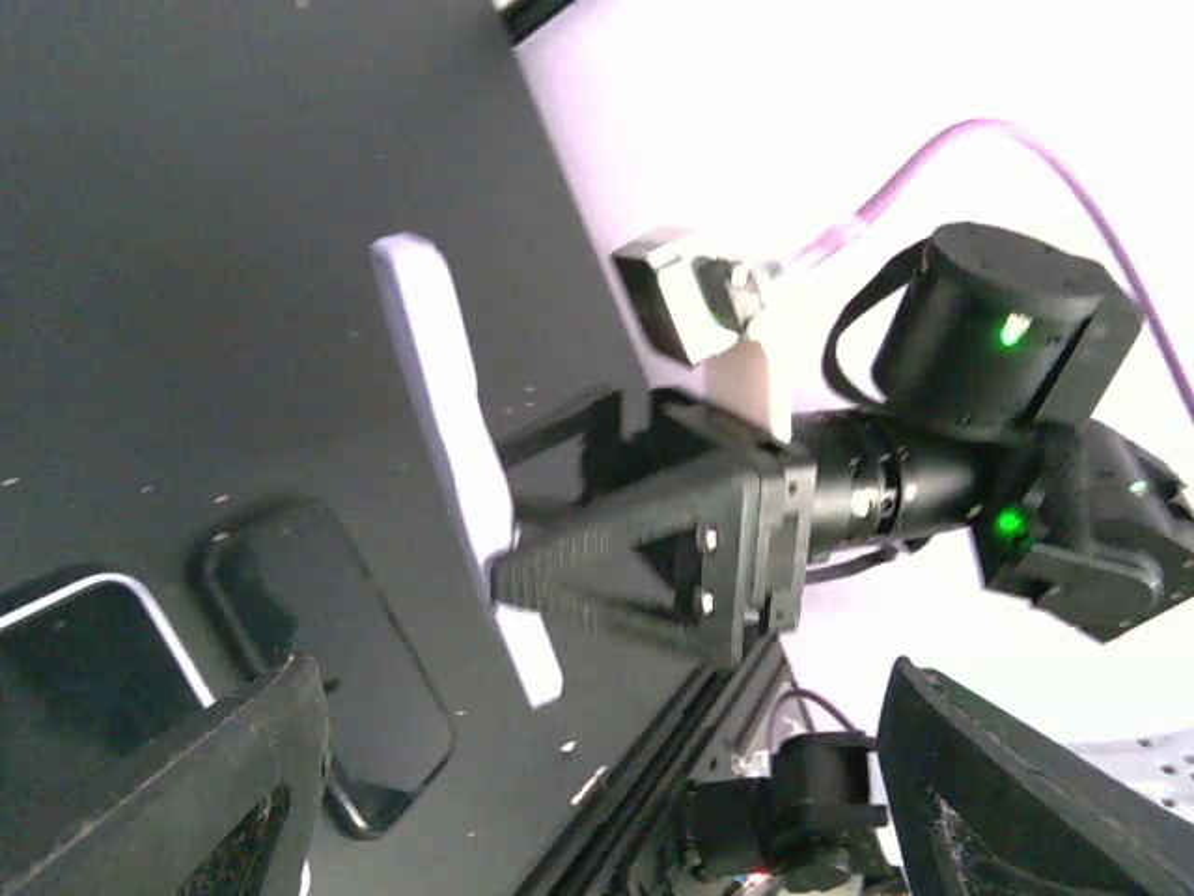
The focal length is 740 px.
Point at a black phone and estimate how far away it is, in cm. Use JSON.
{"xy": [291, 588], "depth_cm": 33.7}
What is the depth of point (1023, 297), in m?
0.231
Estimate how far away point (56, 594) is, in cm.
25.3
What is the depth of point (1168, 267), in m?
0.599
